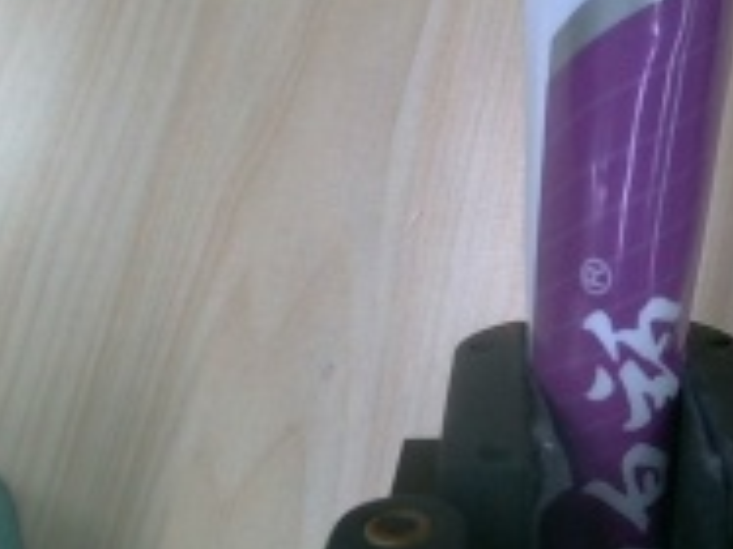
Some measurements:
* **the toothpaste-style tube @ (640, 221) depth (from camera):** 7.0 centimeters
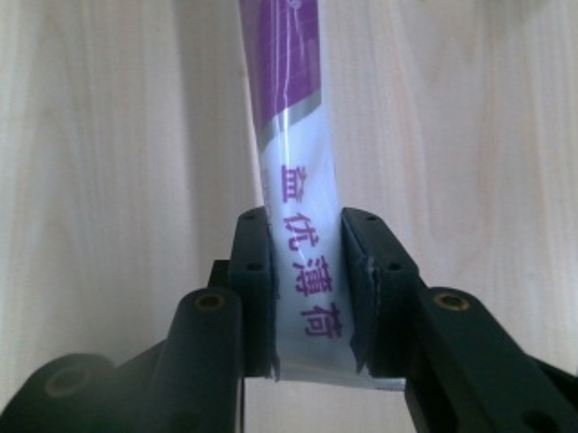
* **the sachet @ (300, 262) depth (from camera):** 9.0 centimeters
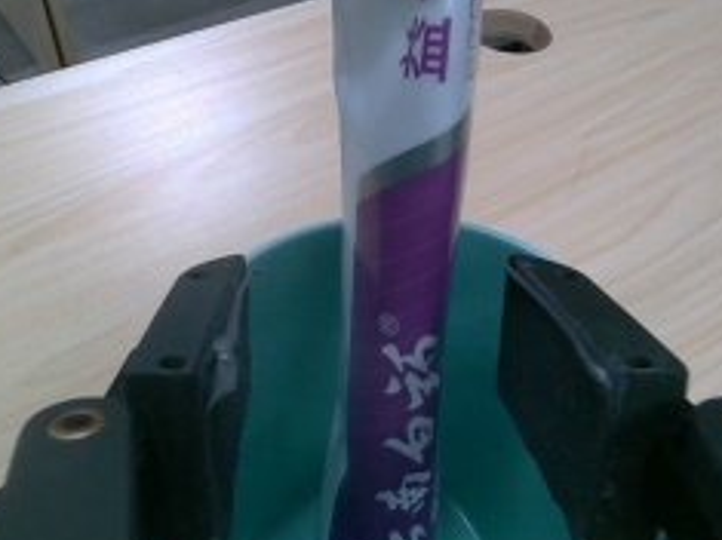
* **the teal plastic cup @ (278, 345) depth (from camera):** 14.4 centimeters
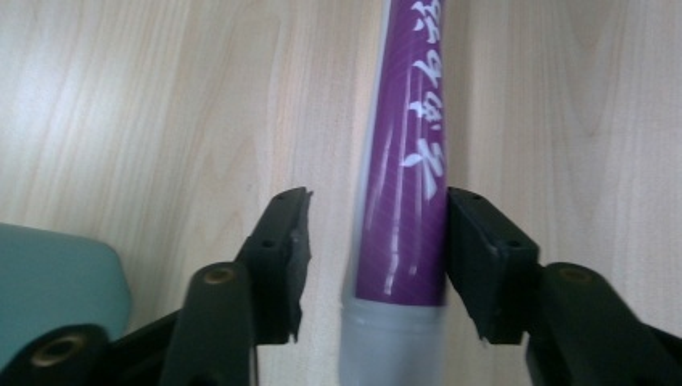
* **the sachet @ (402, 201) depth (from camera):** 9.2 centimeters
